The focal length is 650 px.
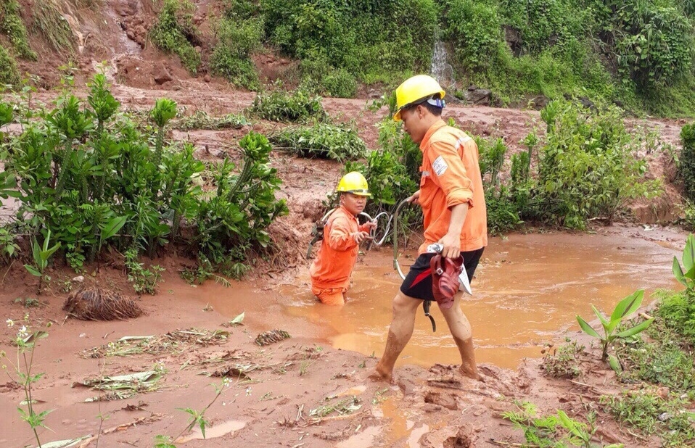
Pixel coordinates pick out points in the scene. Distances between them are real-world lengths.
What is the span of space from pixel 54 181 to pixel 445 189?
126 inches

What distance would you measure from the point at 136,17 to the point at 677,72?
17.0 metres

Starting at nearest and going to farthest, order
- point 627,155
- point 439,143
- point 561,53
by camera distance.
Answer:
point 439,143 → point 627,155 → point 561,53

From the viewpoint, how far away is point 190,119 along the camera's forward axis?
30.9ft

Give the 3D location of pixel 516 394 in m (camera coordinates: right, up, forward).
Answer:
(0.97, -0.98, 3.74)

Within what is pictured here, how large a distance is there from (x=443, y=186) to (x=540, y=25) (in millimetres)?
19047

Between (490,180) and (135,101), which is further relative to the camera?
(135,101)

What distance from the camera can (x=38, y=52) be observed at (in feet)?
41.5

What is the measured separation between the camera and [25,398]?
3.09 meters

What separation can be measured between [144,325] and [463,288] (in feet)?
7.49

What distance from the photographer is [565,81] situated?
1997 cm

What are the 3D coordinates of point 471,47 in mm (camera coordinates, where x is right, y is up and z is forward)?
(3563, 5088, 18672)

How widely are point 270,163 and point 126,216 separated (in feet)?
11.3

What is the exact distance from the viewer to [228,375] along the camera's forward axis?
146 inches

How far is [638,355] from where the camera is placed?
13.6 feet

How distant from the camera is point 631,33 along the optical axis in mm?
21547

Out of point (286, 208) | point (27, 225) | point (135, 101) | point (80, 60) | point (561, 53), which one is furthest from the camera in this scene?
point (561, 53)

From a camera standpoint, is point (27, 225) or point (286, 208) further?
point (286, 208)

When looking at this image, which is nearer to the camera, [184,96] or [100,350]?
[100,350]

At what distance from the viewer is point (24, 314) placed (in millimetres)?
4406

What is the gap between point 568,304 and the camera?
5.83 m

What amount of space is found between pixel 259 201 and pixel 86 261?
61.2 inches

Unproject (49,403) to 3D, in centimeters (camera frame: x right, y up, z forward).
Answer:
(-148, -89, 322)
